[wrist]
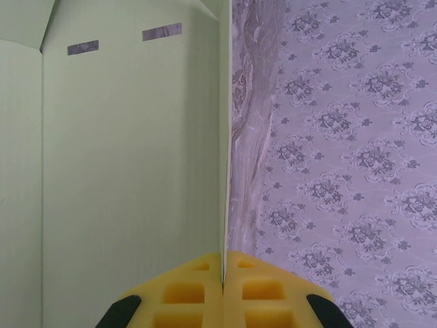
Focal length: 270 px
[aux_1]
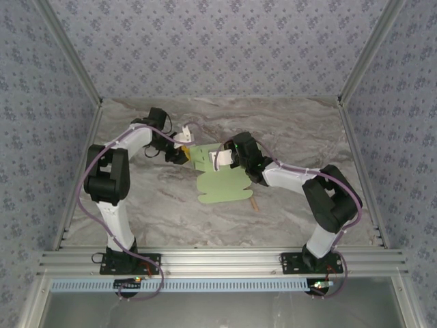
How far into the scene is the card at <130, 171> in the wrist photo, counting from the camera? Around 13.6 centimetres
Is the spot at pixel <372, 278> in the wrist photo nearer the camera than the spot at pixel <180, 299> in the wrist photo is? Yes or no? No
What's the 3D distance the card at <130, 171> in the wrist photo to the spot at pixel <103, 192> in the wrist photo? Around 1.9 centimetres
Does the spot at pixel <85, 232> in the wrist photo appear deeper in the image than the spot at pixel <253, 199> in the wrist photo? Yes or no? No
